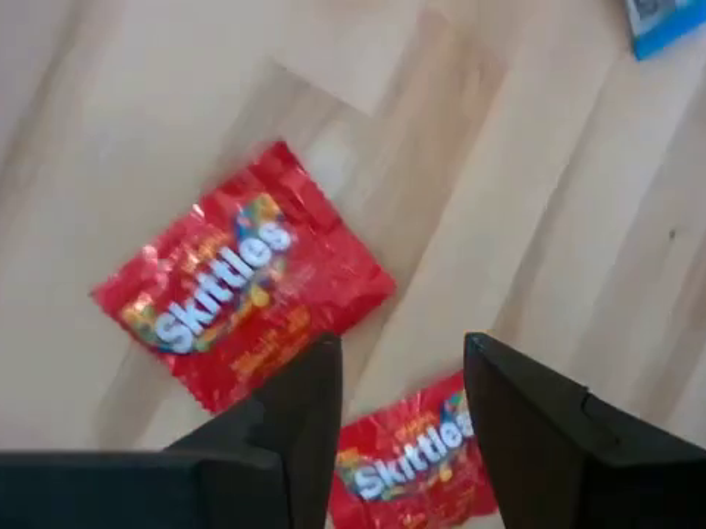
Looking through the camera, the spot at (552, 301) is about 21 cm away.
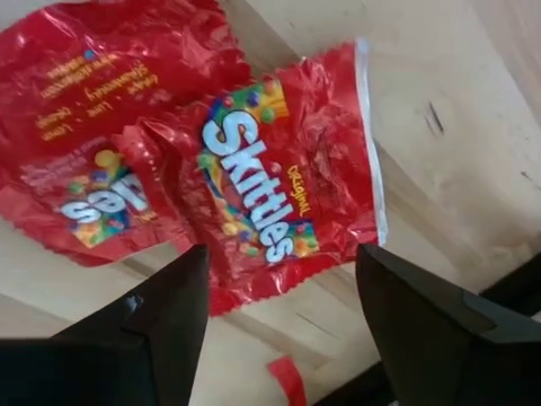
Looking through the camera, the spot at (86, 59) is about 9 cm away.
